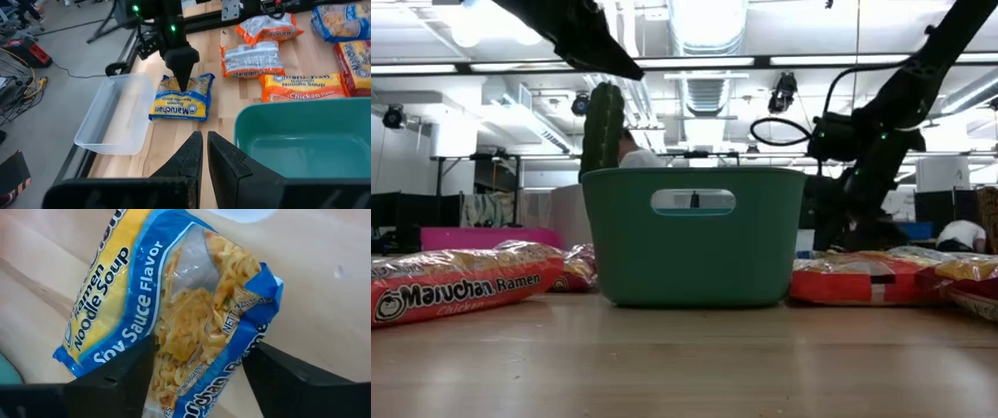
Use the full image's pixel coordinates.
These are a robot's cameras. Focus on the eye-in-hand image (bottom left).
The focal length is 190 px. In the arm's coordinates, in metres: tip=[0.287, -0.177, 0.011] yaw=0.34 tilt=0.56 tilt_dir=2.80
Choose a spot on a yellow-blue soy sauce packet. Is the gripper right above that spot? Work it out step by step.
Yellow-blue soy sauce packet: pixel (174, 308)
Going straight down, the gripper lands at: (202, 344)
Error right in the image: about -0.008 m
Error up in the image: about 0.021 m
Image right, in the arm's axes = (cos(yaw), sin(yaw)) = (cos(0.34), sin(0.34)) = (0.943, 0.333)
Image up, in the arm's axes = (-sin(yaw), cos(yaw)) = (-0.333, 0.943)
Move = error right * image right + error up * image up = -0.008 * (0.943, 0.333) + 0.021 * (-0.333, 0.943) = (-0.015, 0.017) m
Target = tip + move = (0.287, -0.177) + (-0.015, 0.017) = (0.272, -0.160) m
Distance to move = sqrt((-0.015)^2 + 0.017^2) = 0.023 m
Lined up (within 0.02 m)? 0.023 >= 0.02, so no
